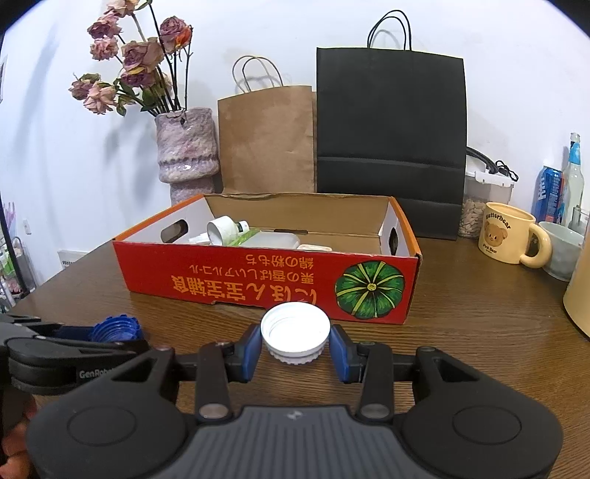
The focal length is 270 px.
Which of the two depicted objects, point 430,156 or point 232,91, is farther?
point 232,91

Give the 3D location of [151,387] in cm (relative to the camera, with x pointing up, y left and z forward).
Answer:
(-3.2, 3.8, 6.1)

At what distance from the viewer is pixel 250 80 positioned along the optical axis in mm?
486

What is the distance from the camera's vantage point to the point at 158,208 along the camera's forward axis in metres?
0.682

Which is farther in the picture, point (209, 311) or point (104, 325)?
point (209, 311)

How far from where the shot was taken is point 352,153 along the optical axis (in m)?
0.413

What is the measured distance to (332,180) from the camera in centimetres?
44.0

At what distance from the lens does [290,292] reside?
0.803 ft

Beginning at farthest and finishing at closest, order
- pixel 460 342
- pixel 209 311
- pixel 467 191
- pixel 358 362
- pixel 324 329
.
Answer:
pixel 467 191 → pixel 209 311 → pixel 460 342 → pixel 324 329 → pixel 358 362

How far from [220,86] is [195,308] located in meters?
0.507

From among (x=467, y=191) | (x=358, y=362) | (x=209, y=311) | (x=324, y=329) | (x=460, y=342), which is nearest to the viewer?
(x=358, y=362)

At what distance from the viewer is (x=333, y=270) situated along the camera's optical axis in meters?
0.225

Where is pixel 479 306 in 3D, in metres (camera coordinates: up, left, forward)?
(-0.045, -0.204, 0.254)

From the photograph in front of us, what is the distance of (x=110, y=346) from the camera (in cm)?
13.9

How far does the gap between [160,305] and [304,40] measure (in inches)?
21.79

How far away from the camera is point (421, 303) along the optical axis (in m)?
0.267

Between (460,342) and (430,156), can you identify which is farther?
(430,156)

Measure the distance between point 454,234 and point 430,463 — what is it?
1.534ft

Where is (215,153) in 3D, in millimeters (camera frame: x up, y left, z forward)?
(235, 169, 521)

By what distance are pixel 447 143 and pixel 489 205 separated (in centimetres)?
12.7

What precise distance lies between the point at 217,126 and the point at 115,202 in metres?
0.442

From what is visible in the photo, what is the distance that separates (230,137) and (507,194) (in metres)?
0.549

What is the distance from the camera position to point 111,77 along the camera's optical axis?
1.708ft
